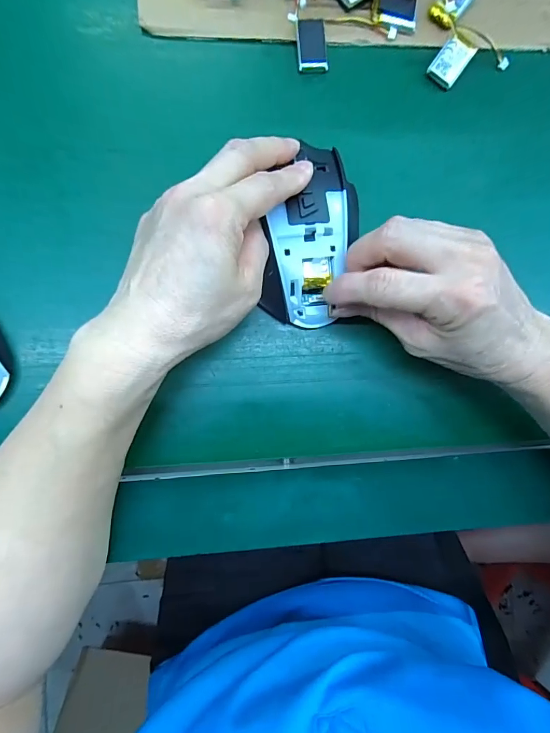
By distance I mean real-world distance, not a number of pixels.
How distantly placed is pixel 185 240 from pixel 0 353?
143 millimetres

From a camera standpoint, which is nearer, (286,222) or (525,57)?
(286,222)

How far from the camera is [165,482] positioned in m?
0.245

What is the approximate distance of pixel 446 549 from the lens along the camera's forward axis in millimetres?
424

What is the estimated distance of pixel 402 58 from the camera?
11.06 inches

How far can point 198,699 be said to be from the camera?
0.217 m

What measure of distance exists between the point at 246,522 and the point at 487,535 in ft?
1.962

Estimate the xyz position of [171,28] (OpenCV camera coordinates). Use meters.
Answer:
(-0.069, -0.225, 0.265)

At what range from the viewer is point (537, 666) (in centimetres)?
107.1

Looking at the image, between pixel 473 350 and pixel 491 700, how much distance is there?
176mm

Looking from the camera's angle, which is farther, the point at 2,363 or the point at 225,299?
the point at 2,363

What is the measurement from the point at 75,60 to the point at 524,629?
4.984 feet

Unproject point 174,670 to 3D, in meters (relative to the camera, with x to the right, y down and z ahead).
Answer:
(-0.093, 0.281, 0.359)

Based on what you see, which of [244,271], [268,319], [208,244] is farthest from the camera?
[268,319]

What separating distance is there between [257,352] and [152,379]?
0.284ft

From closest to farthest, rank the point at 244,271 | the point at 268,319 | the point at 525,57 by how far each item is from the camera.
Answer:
the point at 244,271 → the point at 268,319 → the point at 525,57

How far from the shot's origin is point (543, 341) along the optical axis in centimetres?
21.7

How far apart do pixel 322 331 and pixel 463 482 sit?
143 millimetres

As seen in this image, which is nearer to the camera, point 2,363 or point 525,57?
point 2,363

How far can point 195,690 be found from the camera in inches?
8.84

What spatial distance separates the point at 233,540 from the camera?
246 millimetres

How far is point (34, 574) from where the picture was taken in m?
0.181

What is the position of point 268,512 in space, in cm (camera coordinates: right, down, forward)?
(-0.4, 9.3, 24.8)
